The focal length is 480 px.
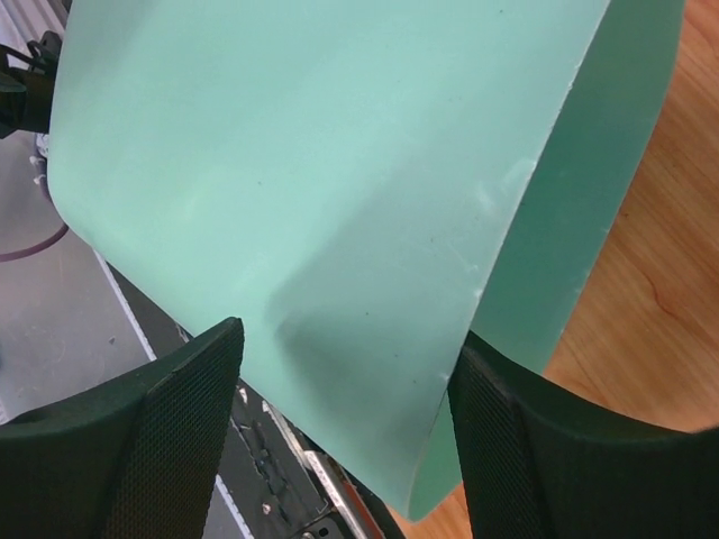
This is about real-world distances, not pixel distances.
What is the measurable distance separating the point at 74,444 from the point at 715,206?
30.9 cm

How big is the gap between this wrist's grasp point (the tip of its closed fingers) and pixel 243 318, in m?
0.035

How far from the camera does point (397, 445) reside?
132mm

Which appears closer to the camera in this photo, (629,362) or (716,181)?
(716,181)

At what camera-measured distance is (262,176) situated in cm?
15.1

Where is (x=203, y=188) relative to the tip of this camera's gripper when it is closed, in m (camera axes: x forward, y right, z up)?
(0.019, -0.049, 0.047)

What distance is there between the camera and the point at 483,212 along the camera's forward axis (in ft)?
0.367

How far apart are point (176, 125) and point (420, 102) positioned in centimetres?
10.1

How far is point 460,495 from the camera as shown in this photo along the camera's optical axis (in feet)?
1.138

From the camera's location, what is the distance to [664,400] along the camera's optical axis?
0.278 metres

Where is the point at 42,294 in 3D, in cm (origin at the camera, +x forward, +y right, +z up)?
(61.4, -40.6, -3.2)

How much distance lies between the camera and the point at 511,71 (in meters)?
0.108

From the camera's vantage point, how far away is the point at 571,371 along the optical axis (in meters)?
0.303

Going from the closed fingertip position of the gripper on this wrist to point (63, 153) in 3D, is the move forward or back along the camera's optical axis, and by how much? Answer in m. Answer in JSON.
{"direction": "forward", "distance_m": 0.089}

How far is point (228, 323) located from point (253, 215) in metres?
0.036

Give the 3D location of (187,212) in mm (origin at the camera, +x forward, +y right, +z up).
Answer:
(175, -62, 21)

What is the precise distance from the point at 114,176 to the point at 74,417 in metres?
0.160

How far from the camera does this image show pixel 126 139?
0.200 m

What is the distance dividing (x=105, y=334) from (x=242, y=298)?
468mm

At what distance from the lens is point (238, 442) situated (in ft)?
1.484

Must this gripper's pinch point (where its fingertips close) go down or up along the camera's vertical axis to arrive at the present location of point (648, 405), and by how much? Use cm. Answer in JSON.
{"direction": "down", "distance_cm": 6.2}

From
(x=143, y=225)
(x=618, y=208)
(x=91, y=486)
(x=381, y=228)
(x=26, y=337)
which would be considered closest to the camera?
(x=91, y=486)

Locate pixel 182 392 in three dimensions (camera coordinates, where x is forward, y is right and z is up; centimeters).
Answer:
(10.0, -3.7, -2.5)

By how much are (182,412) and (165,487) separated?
1.4cm

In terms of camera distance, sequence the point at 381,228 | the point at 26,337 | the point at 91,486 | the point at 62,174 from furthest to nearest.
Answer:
the point at 26,337, the point at 62,174, the point at 381,228, the point at 91,486

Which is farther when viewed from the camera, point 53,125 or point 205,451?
point 53,125

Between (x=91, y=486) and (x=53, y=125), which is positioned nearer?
(x=91, y=486)
